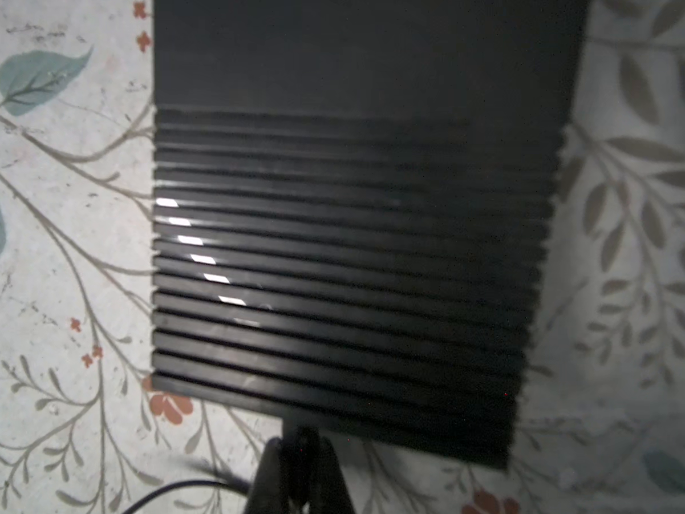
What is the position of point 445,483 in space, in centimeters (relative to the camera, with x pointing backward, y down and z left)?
(-9.9, 5.1, -2.4)

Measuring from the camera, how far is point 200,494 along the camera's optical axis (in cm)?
11.1

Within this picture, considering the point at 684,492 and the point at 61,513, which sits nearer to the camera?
the point at 684,492

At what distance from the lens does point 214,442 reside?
0.107 meters

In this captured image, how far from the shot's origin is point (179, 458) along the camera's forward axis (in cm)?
11.0

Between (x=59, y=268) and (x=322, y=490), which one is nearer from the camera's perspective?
(x=322, y=490)

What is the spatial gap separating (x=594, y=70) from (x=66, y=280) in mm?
135

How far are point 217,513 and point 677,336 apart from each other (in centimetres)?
12.0

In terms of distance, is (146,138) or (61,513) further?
(61,513)

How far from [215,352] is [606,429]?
84mm

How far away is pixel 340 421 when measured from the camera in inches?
2.67

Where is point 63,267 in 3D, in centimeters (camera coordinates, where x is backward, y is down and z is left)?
(-10.2, 0.3, 8.1)

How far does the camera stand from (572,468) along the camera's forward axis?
9.3cm

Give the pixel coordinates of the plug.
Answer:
(296, 435)

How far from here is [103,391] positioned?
0.358 feet

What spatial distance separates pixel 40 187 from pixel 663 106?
0.475 feet

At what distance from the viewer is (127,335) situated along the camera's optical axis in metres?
0.104

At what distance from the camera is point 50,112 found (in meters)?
0.093
